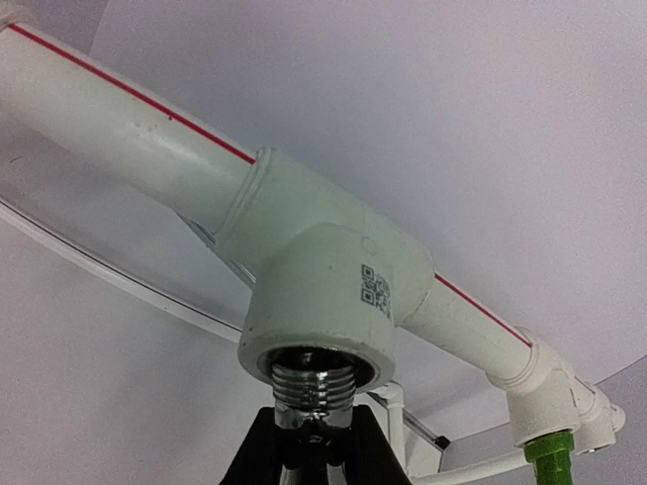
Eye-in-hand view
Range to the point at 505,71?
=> 33.8 cm
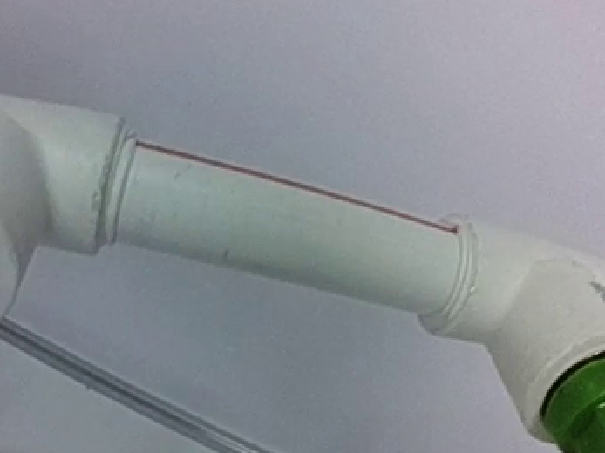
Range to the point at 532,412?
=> 13.1 cm
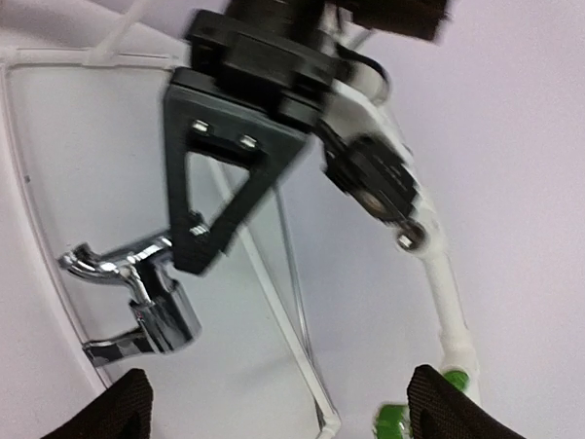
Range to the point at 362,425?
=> 65.0 cm
